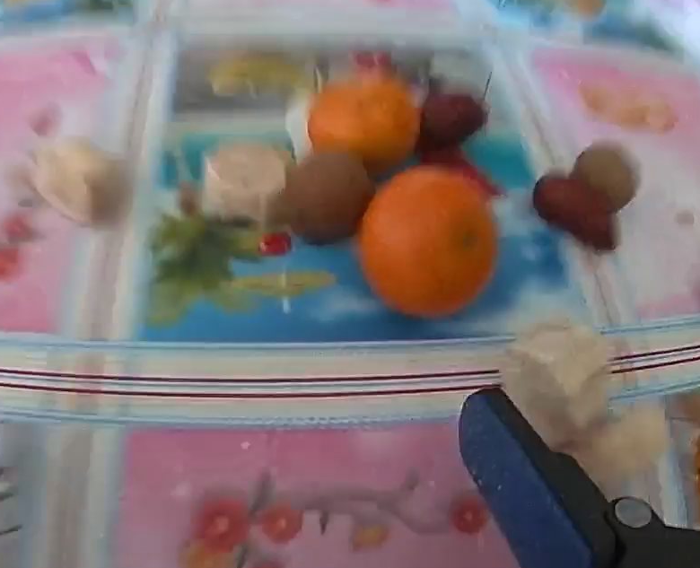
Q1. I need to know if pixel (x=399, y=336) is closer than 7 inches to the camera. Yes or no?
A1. yes

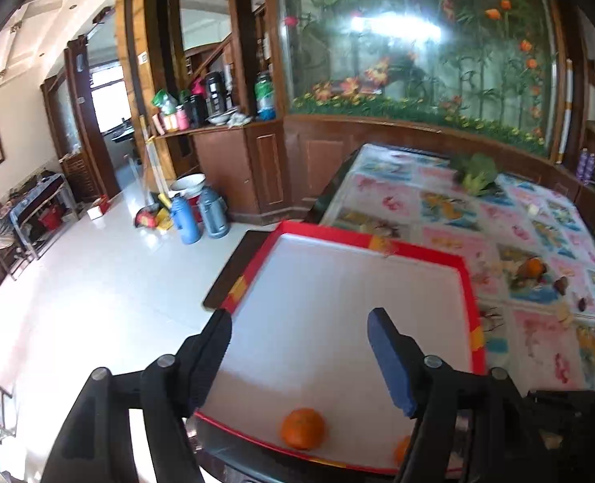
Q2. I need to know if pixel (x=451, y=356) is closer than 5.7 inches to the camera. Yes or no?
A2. no

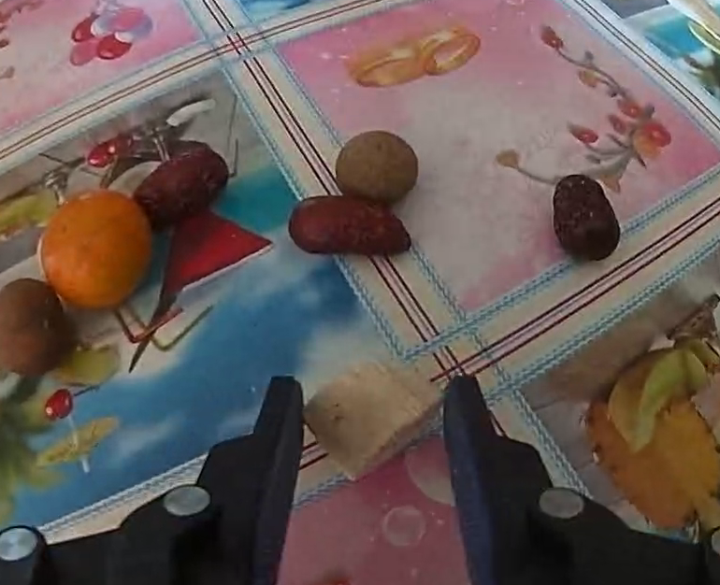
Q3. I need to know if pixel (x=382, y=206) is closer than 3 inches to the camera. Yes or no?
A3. no

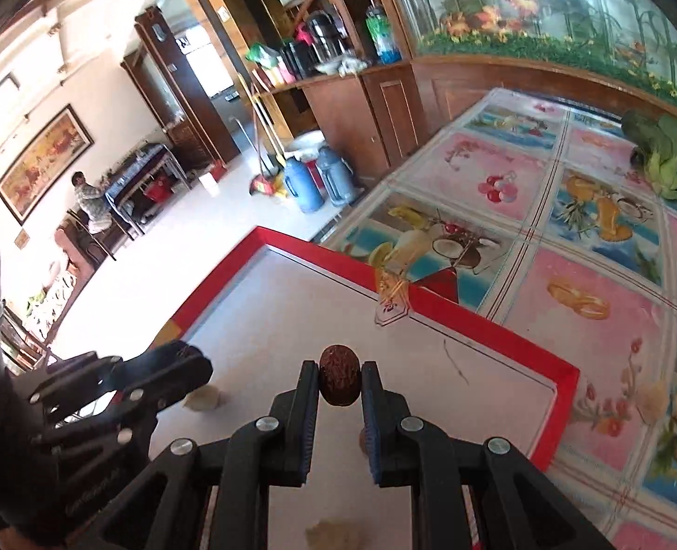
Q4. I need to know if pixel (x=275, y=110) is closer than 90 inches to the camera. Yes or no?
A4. yes

